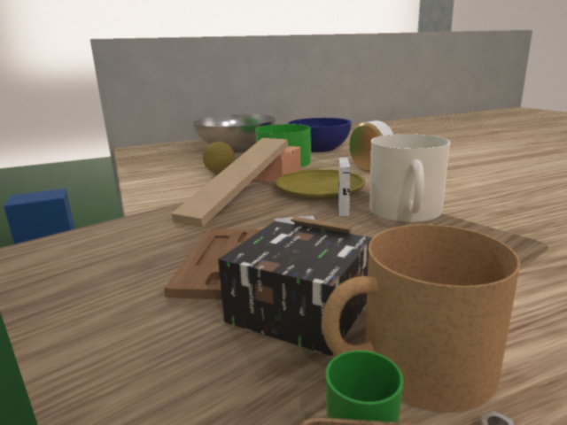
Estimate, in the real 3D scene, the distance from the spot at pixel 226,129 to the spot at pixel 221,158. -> 15.1 cm.
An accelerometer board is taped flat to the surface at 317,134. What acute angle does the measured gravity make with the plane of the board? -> 10°.
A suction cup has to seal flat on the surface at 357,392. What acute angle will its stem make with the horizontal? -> 3°.
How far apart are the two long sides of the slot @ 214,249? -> 1.8 cm.
